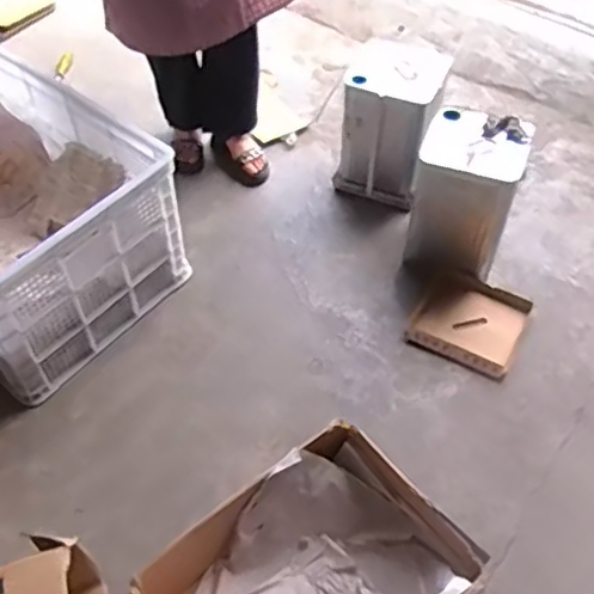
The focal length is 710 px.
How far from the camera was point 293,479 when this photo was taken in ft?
4.553

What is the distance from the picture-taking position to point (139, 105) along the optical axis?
2.115 metres

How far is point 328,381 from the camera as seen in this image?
1.677 m

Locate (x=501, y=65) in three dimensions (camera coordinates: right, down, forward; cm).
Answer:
(68.7, -77.8, 242.5)

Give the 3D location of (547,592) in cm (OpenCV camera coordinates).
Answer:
(49.9, 58.7, 138.8)

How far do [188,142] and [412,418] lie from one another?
107.2cm

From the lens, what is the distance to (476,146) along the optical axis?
1692 millimetres

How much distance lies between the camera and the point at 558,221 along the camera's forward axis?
79.86 inches

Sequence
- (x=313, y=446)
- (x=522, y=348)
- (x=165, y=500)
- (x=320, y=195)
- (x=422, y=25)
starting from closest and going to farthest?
1. (x=313, y=446)
2. (x=165, y=500)
3. (x=522, y=348)
4. (x=320, y=195)
5. (x=422, y=25)

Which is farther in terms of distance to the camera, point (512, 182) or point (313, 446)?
point (512, 182)

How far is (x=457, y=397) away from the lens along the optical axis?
1689 millimetres

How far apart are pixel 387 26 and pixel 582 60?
67.8cm

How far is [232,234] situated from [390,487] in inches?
36.03

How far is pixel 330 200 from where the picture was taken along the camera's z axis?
2.079 metres

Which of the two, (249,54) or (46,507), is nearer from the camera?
(46,507)

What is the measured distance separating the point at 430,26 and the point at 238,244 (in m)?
1.189

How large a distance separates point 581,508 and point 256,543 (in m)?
0.685

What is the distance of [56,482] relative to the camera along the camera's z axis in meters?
1.569

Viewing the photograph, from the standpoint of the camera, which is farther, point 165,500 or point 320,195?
point 320,195

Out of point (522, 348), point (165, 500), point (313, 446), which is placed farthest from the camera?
point (522, 348)

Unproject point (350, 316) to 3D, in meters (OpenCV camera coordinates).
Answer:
(0.138, 0.050, 1.825)

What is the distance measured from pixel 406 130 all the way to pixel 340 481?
0.953m

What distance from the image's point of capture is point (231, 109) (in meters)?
2.036
